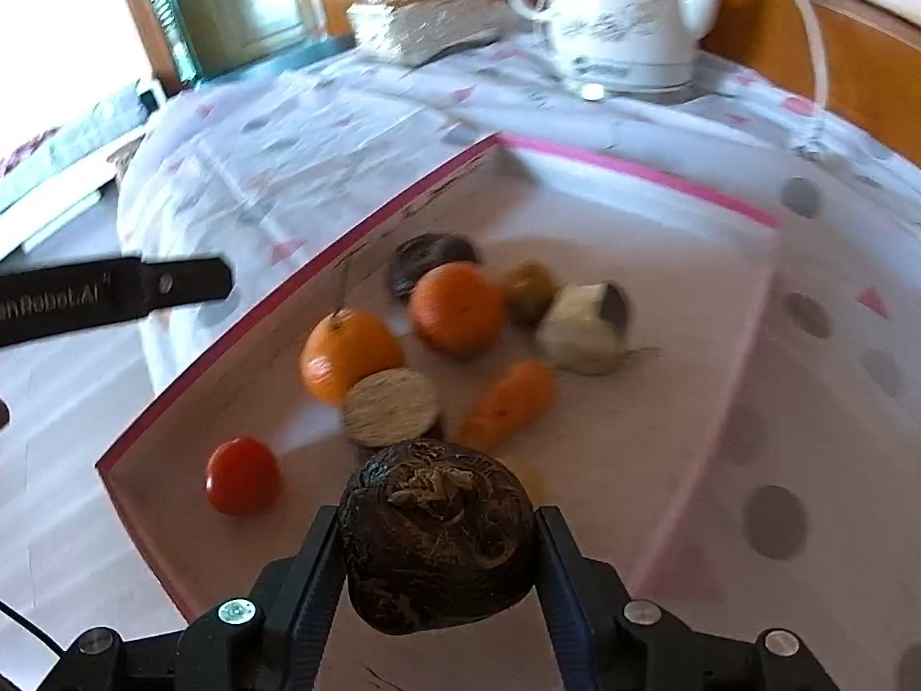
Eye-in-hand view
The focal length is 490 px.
Along the viewing direction, how far away is the red tomato near [242, 474], in cm? Format: JSON
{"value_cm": 16.5}

What width must the gripper clear to close on the dark brown wrinkled fruit near [437, 544], in cm? Format: JSON
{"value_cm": 4.4}

Could you estimate how far the pink-rimmed box near [617, 172] is from the camera, in cm? Format: JSON
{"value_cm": 25.1}

